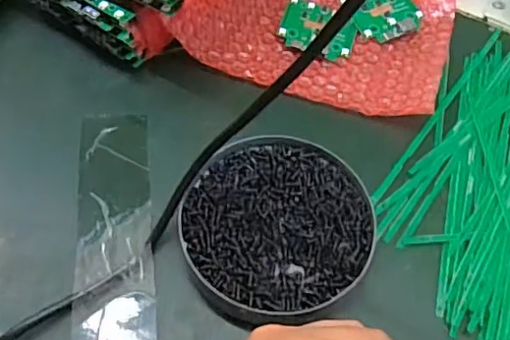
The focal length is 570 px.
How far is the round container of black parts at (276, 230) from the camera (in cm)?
34.4
